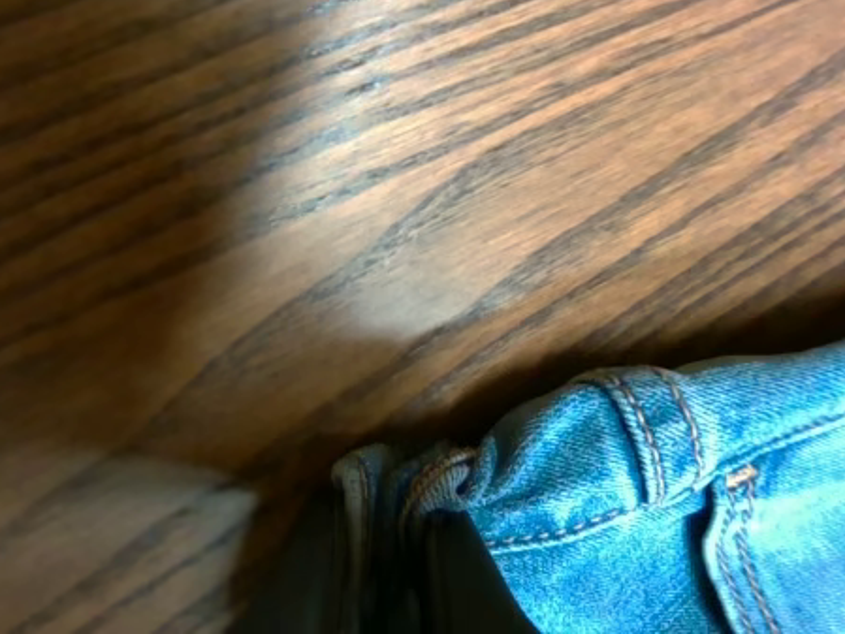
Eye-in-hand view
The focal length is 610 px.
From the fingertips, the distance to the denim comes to 66 millimeters.
